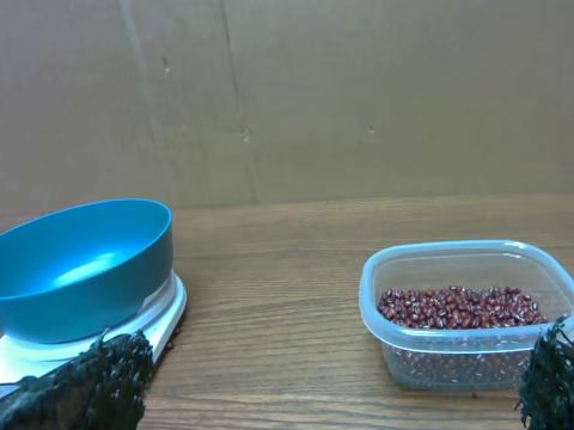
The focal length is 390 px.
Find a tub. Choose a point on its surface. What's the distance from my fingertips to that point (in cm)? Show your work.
Where the fingertips would meet: at (341, 355), depth: about 9.5 cm
Tub: at (477, 269), depth: about 34.8 cm
Forward = object depth - fingertip depth = 34.8 - 9.5 = 25.3 cm
Right of the fingertips: about 12.2 cm
Down from the fingertips: about 1.6 cm
Total distance = sqrt(forward^2 + right^2 + down^2) = sqrt(25.3^2 + 12.2^2 + 1.6^2) = 28.1 cm
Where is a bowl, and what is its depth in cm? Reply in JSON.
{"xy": [71, 269], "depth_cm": 39.9}
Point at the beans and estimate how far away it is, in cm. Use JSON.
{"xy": [459, 307], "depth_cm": 31.5}
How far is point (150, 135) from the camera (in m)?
0.601
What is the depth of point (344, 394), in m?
0.298
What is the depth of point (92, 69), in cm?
56.1
